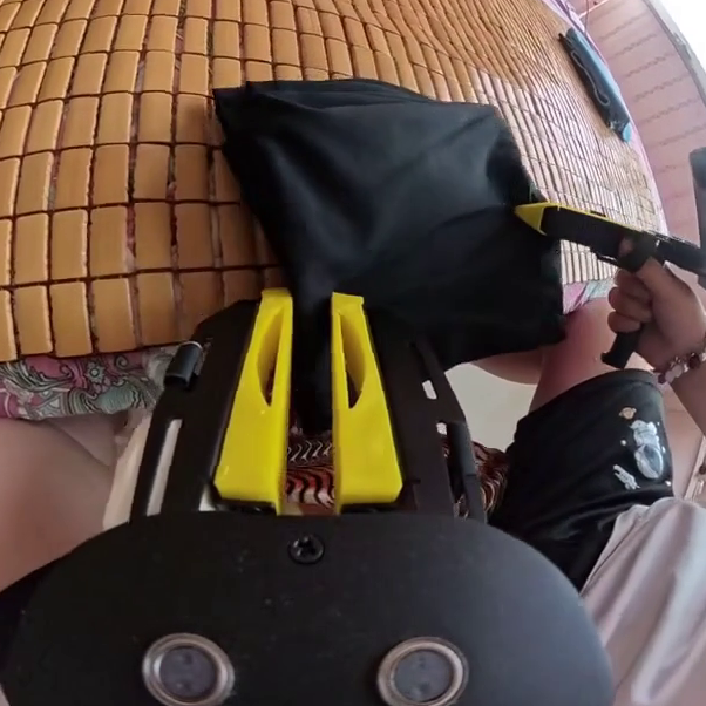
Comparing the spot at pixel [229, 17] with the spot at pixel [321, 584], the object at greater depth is the spot at pixel [229, 17].
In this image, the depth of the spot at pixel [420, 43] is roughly 23.0 cm.
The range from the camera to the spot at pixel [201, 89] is 14.1 cm.
